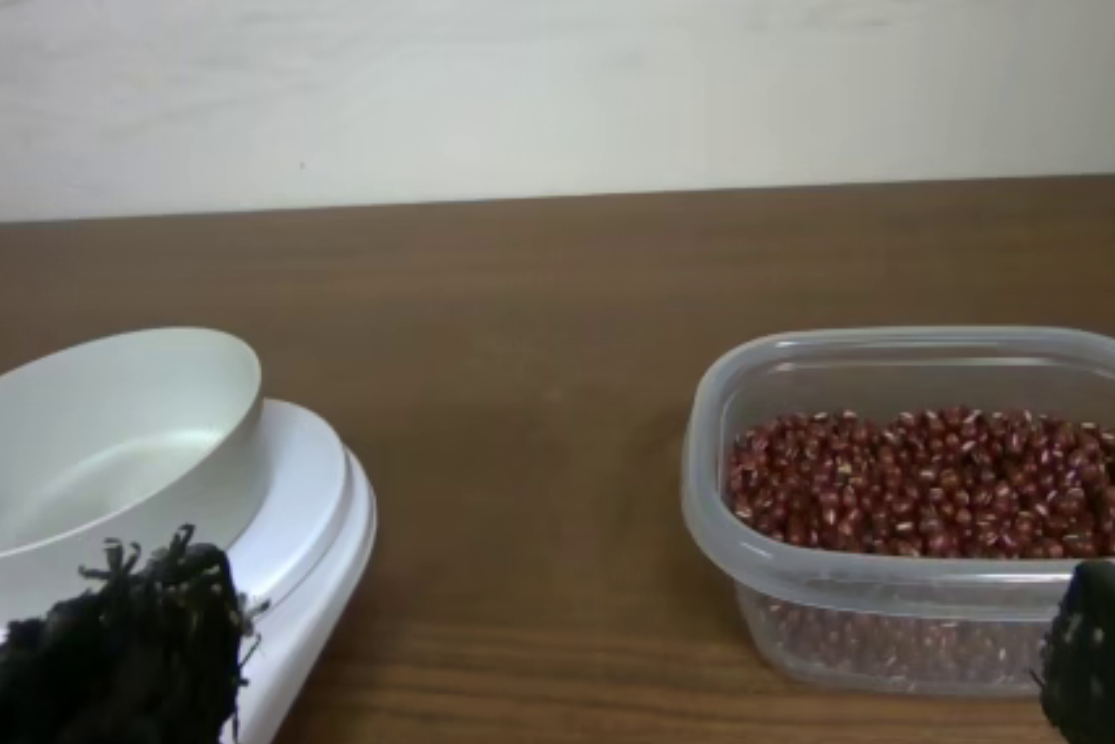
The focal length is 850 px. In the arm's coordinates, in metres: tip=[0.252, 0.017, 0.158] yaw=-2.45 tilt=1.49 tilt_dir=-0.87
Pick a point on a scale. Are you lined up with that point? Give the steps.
Scale: at (301, 549)
Where the gripper would land if it went straight down: below the picture
Offset right in the picture: about -0.138 m
Offset up in the picture: about 0.144 m
Picture right, in the arm's axes = (cos(yaw), sin(yaw)) = (cos(-2.45), sin(-2.45)) = (-0.770, -0.638)
Picture up, in the arm's axes = (-sin(yaw), cos(yaw)) = (0.638, -0.770)
Move = offset right * picture right + offset up * picture up = -0.138 * (-0.770, -0.638) + 0.144 * (0.638, -0.770) = (0.198, -0.023) m
Target = tip + move = (0.252, 0.017) + (0.198, -0.023) = (0.450, -0.006) m
Length of the move = sqrt(0.198^2 + (-0.023)^2) = 0.199 m
Lined up (within 0.02 m)? 0.199 >= 0.02, so no
